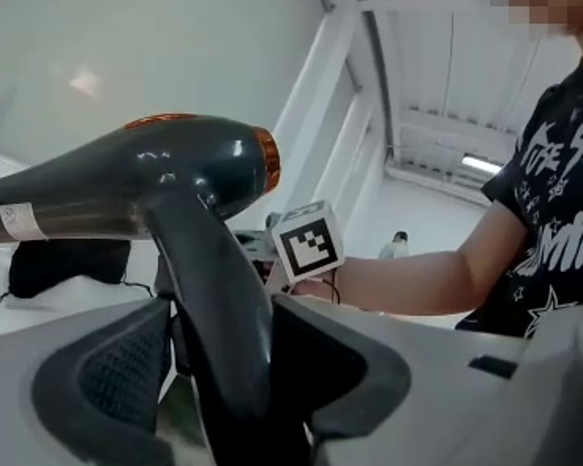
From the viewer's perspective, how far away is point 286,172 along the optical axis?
1367 millimetres

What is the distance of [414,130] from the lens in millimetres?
2948

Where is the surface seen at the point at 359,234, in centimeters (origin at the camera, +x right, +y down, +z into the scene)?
(101.0, 3.7, 370.2)

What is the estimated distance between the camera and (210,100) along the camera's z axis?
87.1 centimetres

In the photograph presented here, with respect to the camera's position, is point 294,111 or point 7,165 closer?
point 7,165

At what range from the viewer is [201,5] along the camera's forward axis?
61.5 cm

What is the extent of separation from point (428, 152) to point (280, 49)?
3.01m

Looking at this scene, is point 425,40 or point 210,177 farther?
point 425,40

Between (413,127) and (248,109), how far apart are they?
8.186 ft

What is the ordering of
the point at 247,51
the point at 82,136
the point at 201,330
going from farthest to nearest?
the point at 247,51
the point at 82,136
the point at 201,330

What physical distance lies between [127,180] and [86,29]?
758mm

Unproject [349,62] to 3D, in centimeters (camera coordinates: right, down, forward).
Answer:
(63.7, -153.5, 193.0)

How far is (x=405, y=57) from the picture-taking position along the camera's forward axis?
1.96 metres

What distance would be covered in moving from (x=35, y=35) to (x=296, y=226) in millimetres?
792

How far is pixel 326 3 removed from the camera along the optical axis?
1295 millimetres

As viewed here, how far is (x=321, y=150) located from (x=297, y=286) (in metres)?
1.92

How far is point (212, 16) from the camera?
68.0 centimetres

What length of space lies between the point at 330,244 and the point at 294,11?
61.47 inches

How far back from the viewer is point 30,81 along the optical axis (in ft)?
0.95

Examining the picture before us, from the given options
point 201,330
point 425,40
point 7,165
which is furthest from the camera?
point 425,40

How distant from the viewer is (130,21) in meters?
0.44

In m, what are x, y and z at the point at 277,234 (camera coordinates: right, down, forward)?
(-0.015, 0.002, 0.262)
